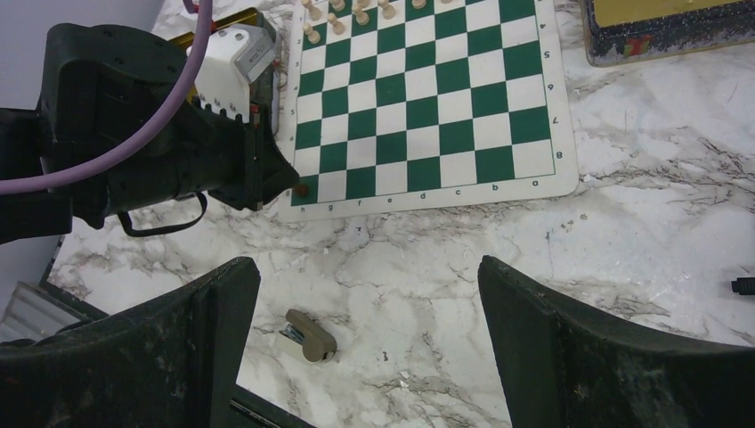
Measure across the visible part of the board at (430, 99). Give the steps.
True size ~ 33.9 cm
Edge pixels: (282, 113), (564, 87)
Apparent size = sqrt((564 - 282)**2 + (113 - 87)**2) = 283 px
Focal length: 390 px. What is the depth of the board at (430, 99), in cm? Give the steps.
Depth = focal length * true size / apparent size = 390 * 33.9 / 283 = 46.7 cm
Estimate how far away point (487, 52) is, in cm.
42.5
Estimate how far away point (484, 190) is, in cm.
39.0
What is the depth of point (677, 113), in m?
0.343
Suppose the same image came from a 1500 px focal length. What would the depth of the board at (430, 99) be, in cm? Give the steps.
Depth = focal length * true size / apparent size = 1500 * 33.9 / 283 = 179.7 cm
